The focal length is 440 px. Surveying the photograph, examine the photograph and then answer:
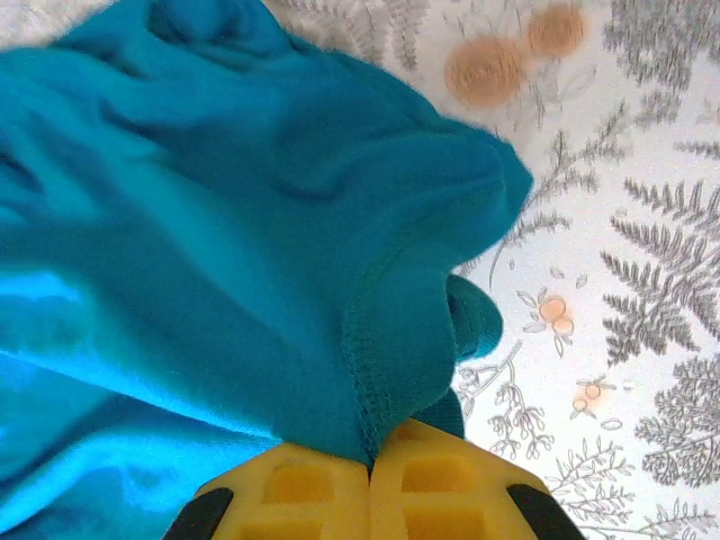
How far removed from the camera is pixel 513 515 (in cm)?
5.6

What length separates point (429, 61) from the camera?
238 mm

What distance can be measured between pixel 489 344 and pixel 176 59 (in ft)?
0.740

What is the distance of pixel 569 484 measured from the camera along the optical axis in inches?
8.30

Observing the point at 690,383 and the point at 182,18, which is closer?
the point at 690,383

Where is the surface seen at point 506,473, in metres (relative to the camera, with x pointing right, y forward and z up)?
(0.022, 0.066, -0.031)

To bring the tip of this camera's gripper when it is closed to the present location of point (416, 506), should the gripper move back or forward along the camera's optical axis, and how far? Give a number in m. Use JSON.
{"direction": "back", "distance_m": 0.034}

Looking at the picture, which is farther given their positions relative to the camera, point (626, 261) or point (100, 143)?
point (100, 143)

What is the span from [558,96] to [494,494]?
219mm

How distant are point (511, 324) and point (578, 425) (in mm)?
58

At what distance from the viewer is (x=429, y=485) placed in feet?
0.237

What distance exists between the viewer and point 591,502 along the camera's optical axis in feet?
0.685

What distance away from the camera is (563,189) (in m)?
0.221

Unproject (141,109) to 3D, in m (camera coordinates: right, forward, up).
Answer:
(-0.122, 0.240, 0.088)

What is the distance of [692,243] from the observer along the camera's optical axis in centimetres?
20.8

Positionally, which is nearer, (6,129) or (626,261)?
(626,261)

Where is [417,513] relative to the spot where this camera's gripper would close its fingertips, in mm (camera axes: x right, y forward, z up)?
(6, -35, 3)

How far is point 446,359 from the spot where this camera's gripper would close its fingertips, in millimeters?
25

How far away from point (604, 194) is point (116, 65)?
0.277m

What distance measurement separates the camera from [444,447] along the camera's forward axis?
2.93 inches

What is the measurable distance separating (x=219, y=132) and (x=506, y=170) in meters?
0.151

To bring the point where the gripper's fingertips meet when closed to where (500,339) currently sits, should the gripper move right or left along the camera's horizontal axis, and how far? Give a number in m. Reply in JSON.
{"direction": "right", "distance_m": 0.066}

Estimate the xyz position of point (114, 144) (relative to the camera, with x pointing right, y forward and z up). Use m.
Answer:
(-0.136, 0.237, 0.068)

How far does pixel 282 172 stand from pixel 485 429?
0.163 meters

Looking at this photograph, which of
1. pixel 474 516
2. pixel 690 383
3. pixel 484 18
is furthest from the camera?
pixel 484 18

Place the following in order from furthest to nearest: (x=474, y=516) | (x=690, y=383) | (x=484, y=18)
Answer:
(x=484, y=18) → (x=690, y=383) → (x=474, y=516)

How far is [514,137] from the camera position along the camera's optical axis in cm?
22.7
